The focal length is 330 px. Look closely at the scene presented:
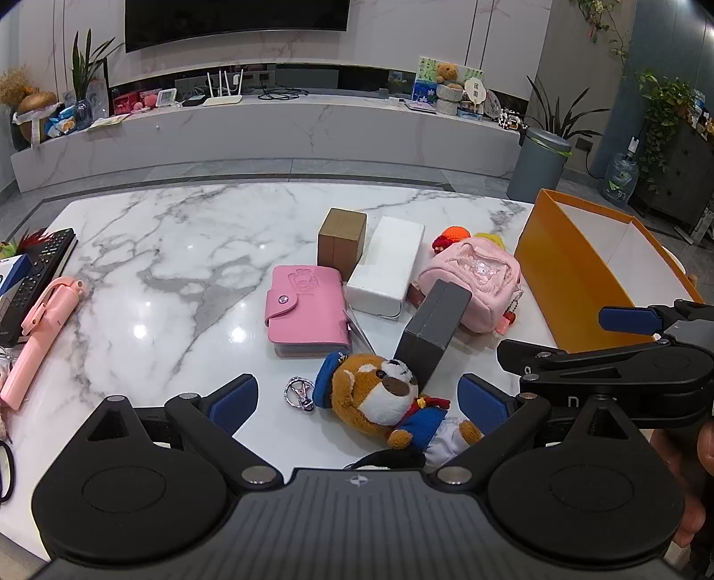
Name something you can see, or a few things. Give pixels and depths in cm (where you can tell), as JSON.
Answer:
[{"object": "remote", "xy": [40, 267]}, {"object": "shelf ornaments", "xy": [451, 89], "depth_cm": 142.9}]

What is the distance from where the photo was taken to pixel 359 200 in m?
0.453

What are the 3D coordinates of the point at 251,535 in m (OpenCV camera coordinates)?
(-0.018, 0.038, 0.044)

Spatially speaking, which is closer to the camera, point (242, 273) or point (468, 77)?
point (242, 273)

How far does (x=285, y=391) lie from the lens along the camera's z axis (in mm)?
258

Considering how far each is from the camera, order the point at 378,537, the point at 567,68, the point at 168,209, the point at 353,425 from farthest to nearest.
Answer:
the point at 567,68, the point at 168,209, the point at 353,425, the point at 378,537

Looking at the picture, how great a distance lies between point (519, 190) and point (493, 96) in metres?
0.520

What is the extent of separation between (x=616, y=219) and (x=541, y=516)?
1.621 feet

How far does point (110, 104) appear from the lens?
134.9 centimetres

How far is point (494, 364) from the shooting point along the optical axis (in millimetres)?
290

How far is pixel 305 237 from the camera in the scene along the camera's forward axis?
0.401 m

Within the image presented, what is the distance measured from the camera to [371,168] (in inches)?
58.11

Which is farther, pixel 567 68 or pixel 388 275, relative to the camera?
pixel 567 68

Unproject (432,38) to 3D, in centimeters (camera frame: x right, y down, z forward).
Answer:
(37.1, -132.6, 125.2)

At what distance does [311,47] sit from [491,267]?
5.415ft

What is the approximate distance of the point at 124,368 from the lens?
25.2cm

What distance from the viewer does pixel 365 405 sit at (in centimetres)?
21.1

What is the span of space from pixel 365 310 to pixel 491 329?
4.74 inches
